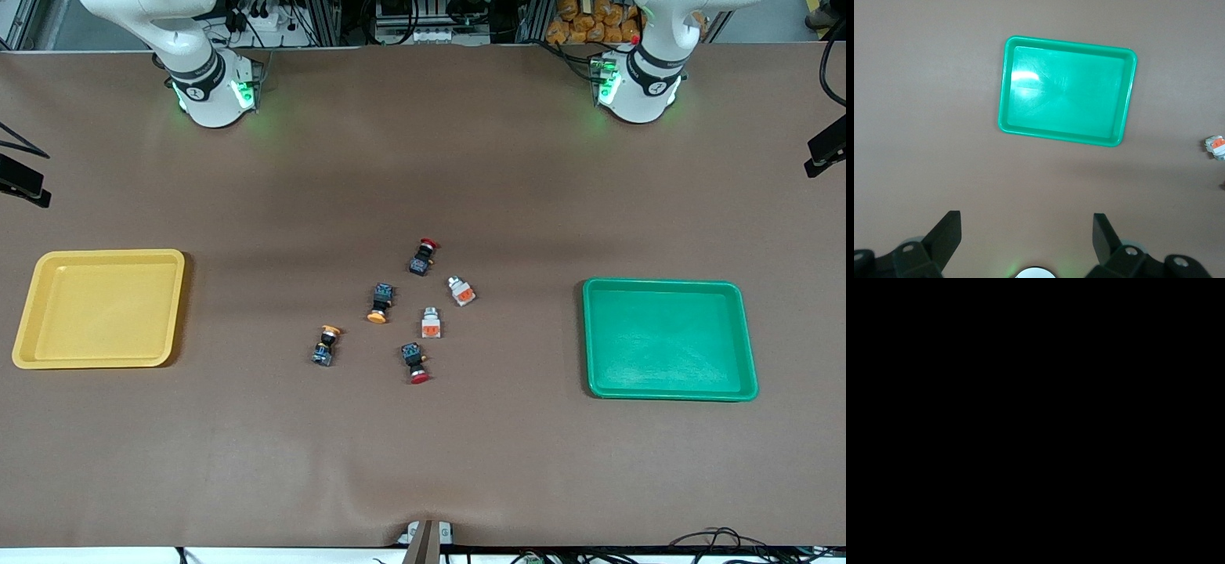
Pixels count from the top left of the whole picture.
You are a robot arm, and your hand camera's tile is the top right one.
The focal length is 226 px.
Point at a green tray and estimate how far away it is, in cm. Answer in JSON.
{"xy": [1066, 91], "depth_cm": 60.9}
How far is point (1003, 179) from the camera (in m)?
0.666
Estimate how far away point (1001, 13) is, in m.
0.582
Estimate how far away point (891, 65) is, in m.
0.622
